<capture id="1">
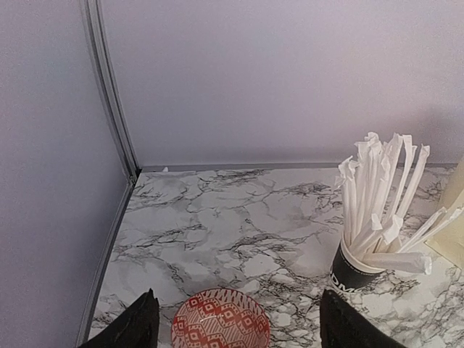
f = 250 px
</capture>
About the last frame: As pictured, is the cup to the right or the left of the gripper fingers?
right
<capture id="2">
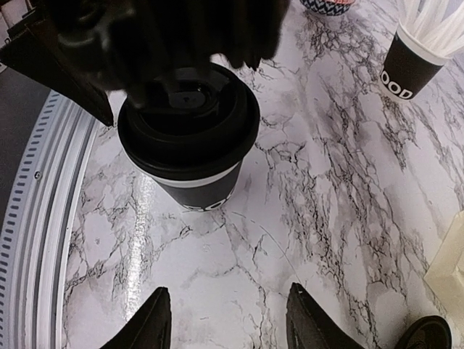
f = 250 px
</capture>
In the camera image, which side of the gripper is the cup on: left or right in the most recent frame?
right
